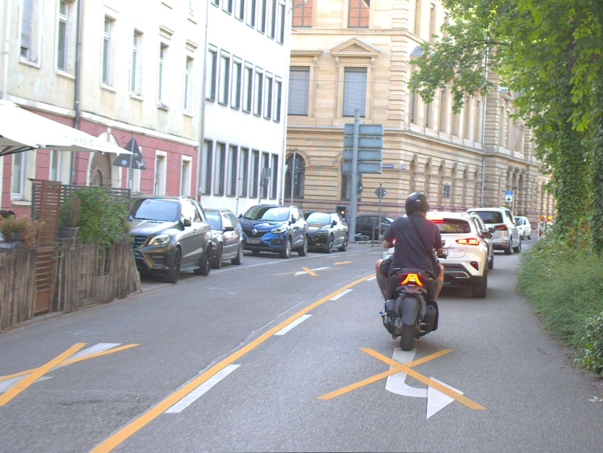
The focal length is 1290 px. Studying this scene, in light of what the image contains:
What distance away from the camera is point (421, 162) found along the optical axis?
72.3m

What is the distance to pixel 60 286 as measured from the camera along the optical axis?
18071 millimetres

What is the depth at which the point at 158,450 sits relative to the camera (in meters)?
8.15

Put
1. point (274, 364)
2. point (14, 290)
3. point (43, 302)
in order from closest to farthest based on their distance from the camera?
1. point (274, 364)
2. point (14, 290)
3. point (43, 302)

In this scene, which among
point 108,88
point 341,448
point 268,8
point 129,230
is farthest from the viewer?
point 268,8

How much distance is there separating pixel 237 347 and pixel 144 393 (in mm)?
3618

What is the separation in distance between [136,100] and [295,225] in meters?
6.12

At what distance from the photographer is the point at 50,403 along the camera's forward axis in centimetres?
1018

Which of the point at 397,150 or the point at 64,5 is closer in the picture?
the point at 64,5

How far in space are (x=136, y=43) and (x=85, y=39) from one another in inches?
154

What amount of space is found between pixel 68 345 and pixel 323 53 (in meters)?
58.4

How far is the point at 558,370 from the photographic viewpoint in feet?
40.9

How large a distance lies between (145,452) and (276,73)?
48.1 metres

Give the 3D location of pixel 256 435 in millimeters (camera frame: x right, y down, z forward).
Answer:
(-303, 1384, 8616)

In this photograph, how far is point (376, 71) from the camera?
71.3 m

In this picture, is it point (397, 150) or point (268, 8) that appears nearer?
point (268, 8)

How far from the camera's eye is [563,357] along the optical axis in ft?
44.7

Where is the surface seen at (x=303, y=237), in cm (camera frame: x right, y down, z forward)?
(5, 33, 3983)

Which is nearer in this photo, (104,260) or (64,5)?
(104,260)

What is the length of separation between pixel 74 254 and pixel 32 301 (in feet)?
6.07

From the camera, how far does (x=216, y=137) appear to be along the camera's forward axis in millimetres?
47014

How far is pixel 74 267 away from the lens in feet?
60.4

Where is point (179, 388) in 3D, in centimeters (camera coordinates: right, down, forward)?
(-104, 136, 1098)
